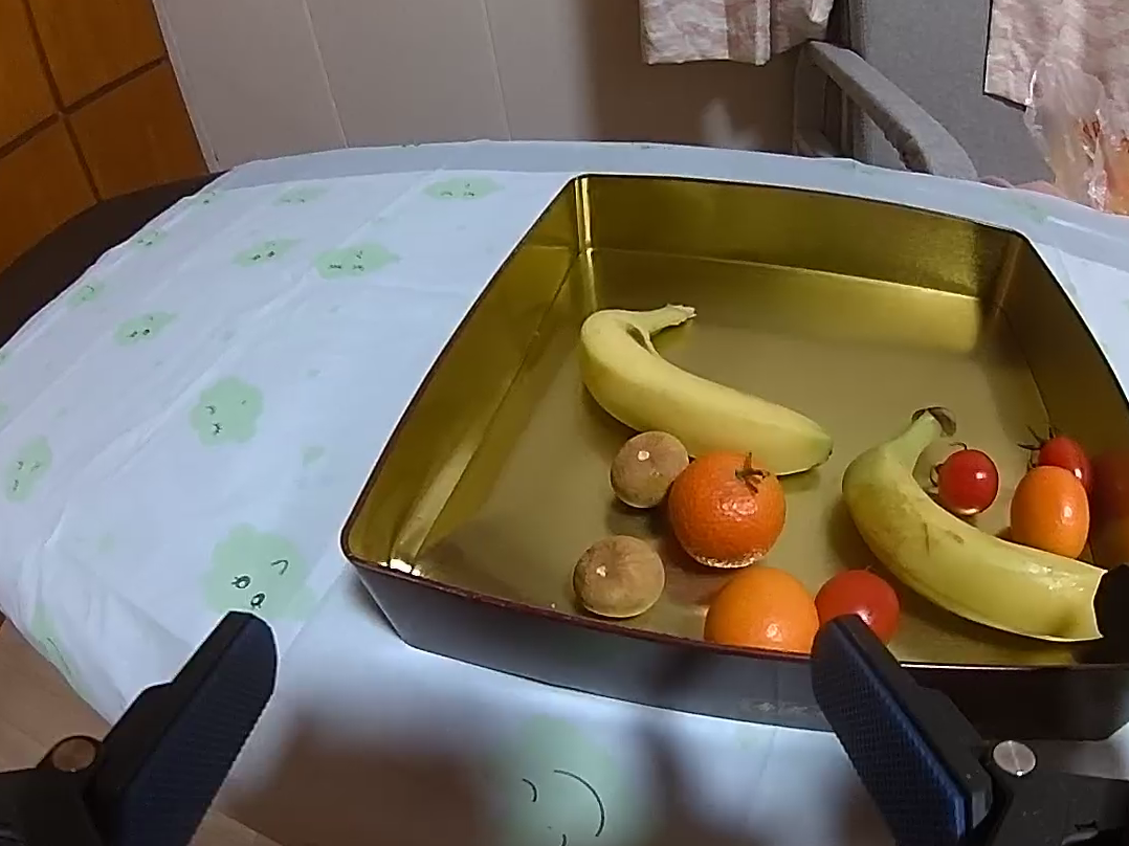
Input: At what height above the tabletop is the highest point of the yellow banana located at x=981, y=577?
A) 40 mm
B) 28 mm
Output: B
